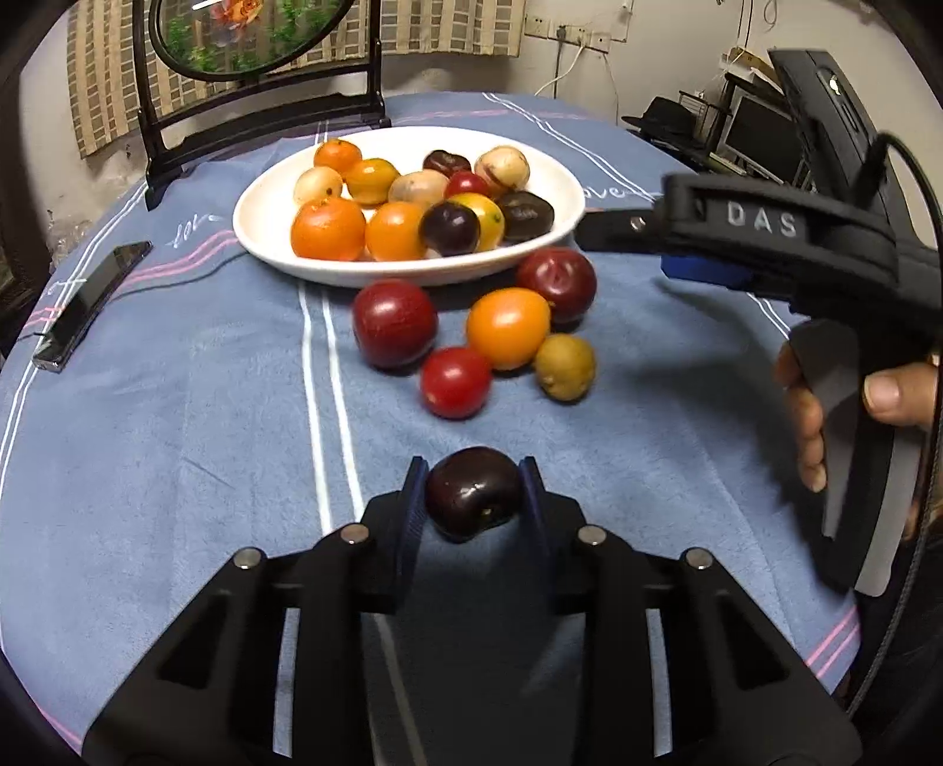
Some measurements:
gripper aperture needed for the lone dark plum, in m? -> 0.031 m
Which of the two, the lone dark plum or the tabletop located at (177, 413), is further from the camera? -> the tabletop
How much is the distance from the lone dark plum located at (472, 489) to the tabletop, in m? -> 0.146 m
